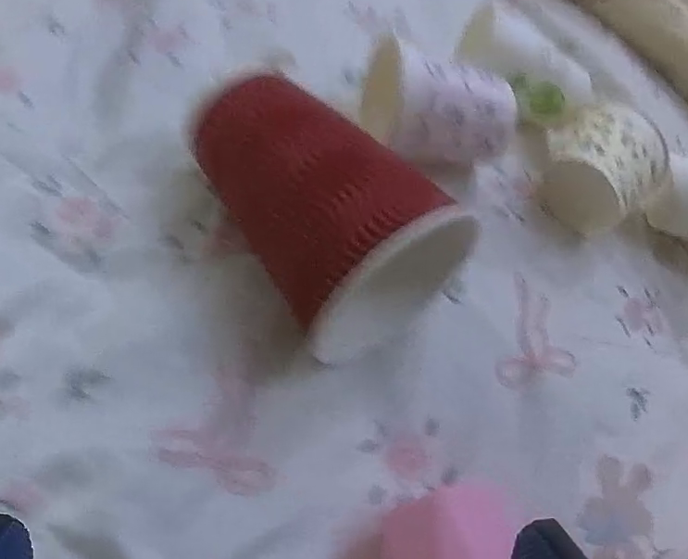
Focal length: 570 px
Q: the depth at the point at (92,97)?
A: 29.1 centimeters
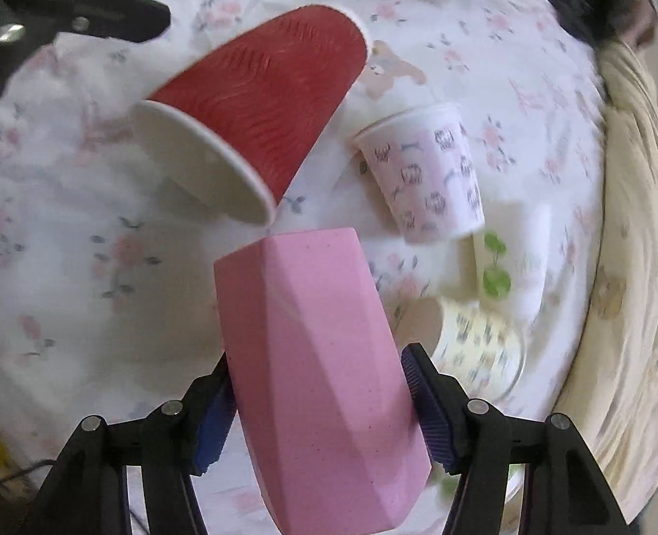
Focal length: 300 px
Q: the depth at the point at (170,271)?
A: 15.9 centimeters
